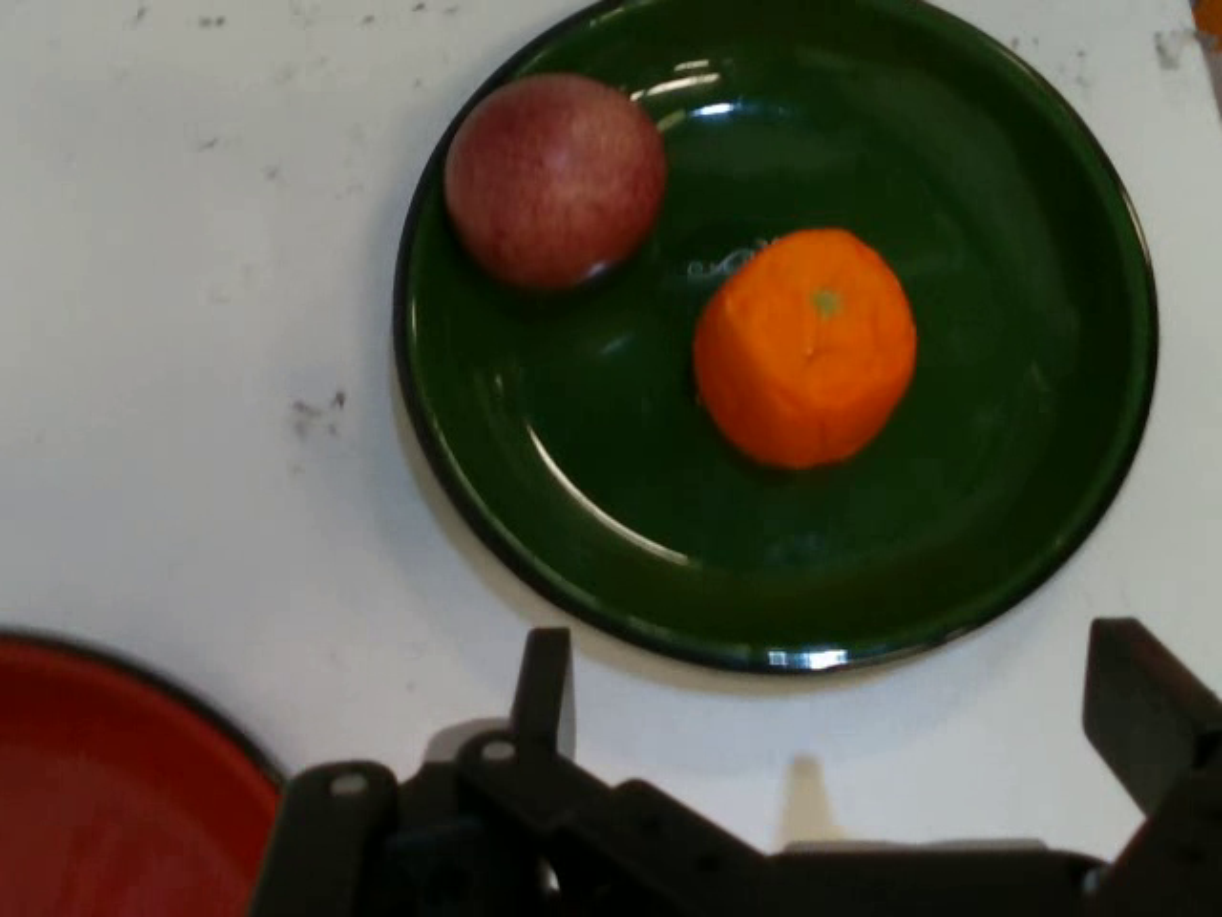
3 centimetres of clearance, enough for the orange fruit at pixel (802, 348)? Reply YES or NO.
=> NO
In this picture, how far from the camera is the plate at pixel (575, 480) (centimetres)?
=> 35.6 centimetres
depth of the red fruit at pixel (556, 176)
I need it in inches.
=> 12.9 inches
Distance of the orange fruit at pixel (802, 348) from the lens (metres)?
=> 0.320 metres
